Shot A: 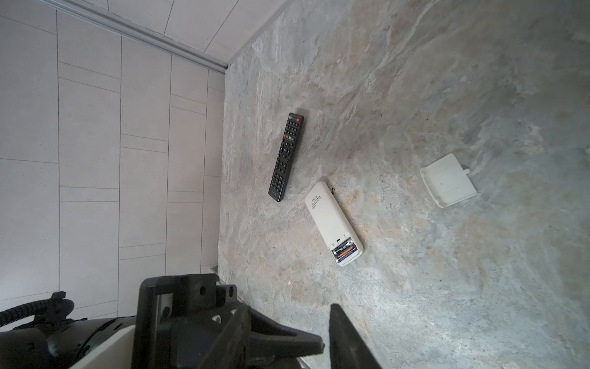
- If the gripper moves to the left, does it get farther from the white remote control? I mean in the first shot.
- yep
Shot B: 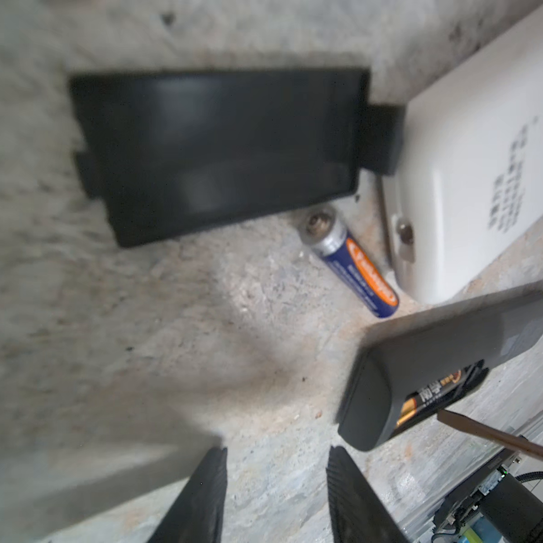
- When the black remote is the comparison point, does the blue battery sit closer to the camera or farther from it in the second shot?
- closer
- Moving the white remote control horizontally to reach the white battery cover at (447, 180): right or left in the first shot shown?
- right
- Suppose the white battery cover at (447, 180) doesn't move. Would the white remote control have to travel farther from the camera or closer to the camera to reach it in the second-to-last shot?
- closer
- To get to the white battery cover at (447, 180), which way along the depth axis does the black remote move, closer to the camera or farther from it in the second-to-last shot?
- closer
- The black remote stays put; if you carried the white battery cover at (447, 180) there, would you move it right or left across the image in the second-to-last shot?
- left
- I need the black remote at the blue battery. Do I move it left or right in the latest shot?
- left
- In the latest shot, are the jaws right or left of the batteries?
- left
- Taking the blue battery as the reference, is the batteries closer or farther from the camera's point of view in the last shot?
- farther
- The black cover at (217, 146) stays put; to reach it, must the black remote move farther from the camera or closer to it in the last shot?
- closer
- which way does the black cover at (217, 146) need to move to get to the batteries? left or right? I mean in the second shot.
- right
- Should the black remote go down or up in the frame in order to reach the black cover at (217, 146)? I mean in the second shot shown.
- up
